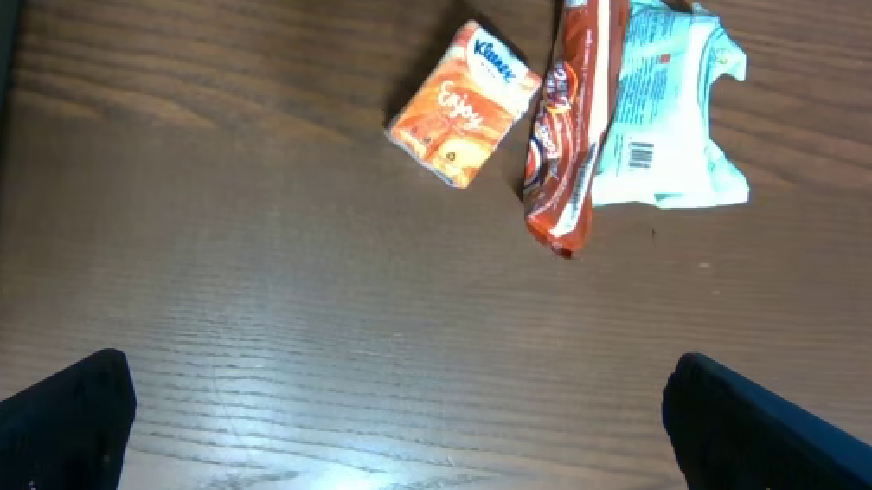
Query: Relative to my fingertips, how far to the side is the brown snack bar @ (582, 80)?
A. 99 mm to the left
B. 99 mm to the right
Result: B. 99 mm to the right
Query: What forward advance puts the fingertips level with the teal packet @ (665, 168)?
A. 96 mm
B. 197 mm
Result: B. 197 mm
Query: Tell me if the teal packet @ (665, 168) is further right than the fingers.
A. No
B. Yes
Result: B. Yes
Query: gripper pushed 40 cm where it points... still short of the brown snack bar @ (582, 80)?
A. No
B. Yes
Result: A. No
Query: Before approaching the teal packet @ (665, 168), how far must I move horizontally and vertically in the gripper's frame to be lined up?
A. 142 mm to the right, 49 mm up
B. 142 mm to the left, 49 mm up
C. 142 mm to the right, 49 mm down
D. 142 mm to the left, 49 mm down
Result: C. 142 mm to the right, 49 mm down
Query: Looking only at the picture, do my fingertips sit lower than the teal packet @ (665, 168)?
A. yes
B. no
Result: A. yes
